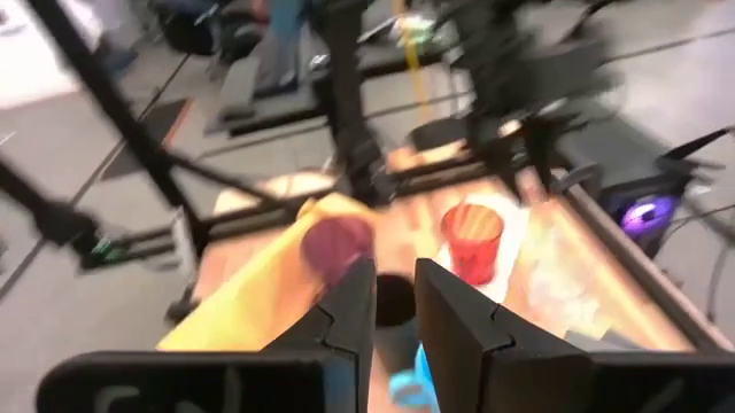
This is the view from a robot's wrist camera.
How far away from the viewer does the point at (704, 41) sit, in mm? About 2894 millimeters from the camera.
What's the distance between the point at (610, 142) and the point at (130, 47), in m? Around 5.43 meters.
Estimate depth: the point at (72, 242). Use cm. The point at (72, 242) sits about 77 centimeters away.
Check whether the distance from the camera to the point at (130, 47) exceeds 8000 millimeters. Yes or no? no
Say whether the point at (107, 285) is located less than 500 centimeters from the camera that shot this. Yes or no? yes
